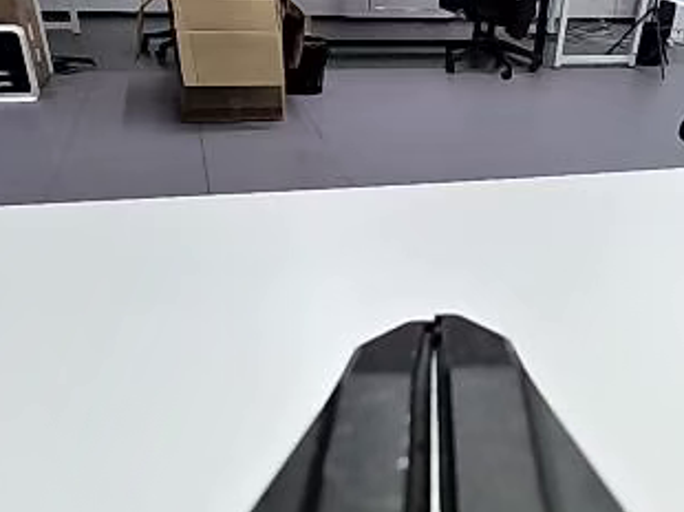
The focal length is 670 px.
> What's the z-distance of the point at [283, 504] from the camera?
2.6in.
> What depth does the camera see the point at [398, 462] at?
2.6in.
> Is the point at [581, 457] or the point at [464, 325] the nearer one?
The point at [581, 457].
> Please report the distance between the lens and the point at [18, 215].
16.2in.
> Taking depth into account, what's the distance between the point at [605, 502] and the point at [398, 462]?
0.8in.
